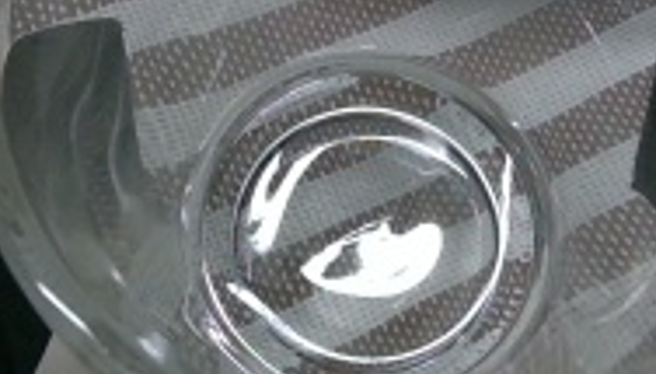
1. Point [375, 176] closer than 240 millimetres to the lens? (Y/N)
Y.
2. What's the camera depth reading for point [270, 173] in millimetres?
Point [270, 173] sits about 141 millimetres away.
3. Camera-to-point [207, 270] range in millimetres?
Maybe 132 millimetres.
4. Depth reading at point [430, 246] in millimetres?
Maybe 140 millimetres.
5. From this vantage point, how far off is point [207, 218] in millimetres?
Depth: 135 millimetres.
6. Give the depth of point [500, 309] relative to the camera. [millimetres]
I'd say 136 millimetres.
